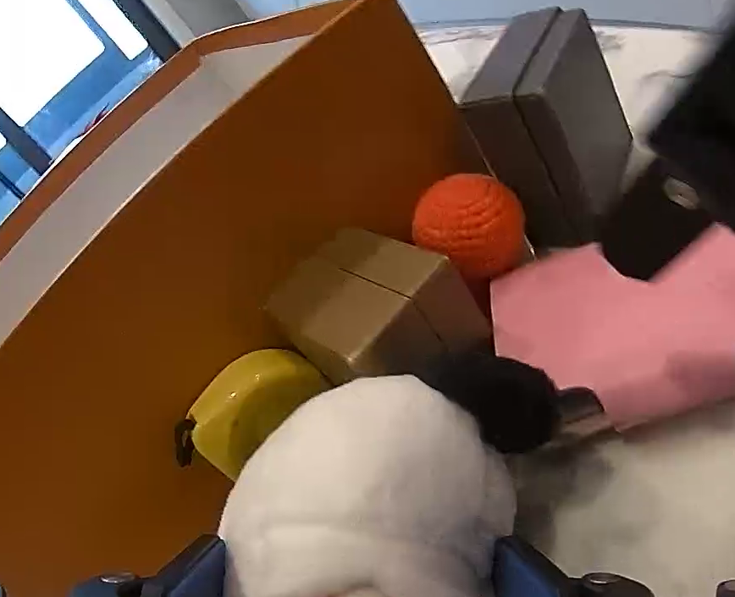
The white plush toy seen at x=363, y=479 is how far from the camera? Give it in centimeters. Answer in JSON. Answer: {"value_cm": 12.3}
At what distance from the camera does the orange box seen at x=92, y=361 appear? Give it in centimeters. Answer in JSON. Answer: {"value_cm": 19.6}
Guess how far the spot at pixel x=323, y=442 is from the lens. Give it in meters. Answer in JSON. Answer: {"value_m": 0.133}
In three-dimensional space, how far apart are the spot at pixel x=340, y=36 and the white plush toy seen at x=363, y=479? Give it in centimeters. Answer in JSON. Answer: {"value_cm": 16.2}
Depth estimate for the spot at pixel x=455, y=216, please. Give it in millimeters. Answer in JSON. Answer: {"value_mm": 237}
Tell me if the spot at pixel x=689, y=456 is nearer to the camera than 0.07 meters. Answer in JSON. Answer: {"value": false}
